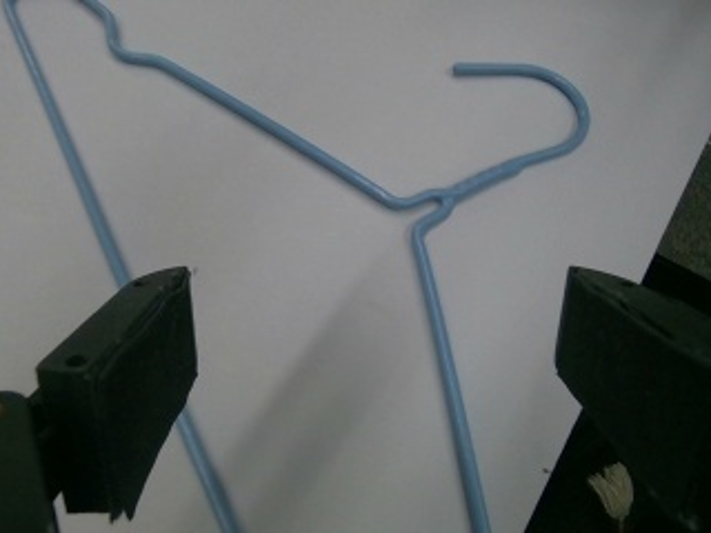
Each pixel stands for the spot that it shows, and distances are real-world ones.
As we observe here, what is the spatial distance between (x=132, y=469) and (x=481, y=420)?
113 millimetres

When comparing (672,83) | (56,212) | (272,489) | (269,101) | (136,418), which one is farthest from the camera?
(672,83)

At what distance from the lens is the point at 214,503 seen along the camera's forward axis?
5.36 inches

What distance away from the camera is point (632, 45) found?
229 millimetres

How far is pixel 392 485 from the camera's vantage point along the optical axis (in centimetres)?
14.3

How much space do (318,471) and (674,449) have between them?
9.9 cm

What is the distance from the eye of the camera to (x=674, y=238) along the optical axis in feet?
3.460

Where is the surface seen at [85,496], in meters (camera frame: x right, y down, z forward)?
(-0.036, 0.031, 0.062)

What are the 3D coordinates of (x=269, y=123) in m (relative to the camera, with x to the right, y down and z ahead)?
(-0.035, -0.058, 0.193)

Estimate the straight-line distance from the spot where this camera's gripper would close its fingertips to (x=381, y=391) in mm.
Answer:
52

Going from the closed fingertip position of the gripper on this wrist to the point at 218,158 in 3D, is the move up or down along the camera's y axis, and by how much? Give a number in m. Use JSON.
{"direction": "up", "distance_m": 0.050}

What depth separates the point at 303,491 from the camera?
140 mm

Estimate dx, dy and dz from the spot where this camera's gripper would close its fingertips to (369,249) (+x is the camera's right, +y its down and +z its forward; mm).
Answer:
(2, -14, 62)

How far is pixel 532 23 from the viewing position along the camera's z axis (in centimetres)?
23.1

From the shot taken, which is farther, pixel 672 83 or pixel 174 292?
pixel 672 83

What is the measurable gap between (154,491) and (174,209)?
9.6cm

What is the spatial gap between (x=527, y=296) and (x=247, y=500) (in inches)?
4.48

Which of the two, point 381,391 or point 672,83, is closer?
point 381,391

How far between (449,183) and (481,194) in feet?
0.042

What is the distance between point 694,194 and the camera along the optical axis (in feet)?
3.618

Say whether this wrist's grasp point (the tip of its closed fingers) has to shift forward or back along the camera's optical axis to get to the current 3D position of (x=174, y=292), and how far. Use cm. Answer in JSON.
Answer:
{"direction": "back", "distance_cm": 3.1}

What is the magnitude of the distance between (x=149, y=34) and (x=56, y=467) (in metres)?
0.207

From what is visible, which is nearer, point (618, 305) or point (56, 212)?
point (618, 305)

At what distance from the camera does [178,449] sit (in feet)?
0.465

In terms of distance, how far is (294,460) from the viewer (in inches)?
5.63

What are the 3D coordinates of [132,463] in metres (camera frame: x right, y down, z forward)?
(-0.032, 0.029, 0.068)

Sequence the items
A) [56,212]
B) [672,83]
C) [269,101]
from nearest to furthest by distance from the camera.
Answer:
1. [56,212]
2. [269,101]
3. [672,83]
